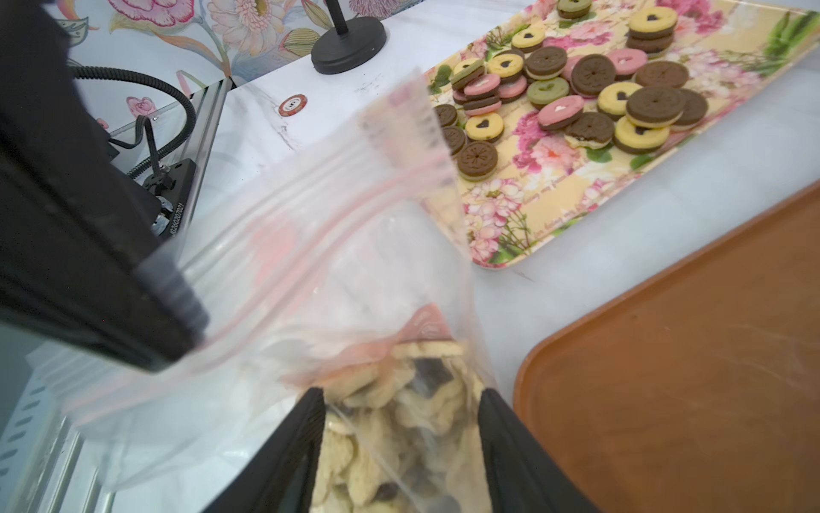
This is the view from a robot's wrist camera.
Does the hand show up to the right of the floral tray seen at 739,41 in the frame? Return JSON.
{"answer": false}
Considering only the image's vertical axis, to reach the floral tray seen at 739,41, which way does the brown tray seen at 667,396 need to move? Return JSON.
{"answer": "up"}
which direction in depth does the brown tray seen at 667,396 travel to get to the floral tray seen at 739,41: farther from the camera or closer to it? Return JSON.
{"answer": "farther"}
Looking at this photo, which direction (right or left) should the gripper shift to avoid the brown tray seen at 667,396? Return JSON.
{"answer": "left"}
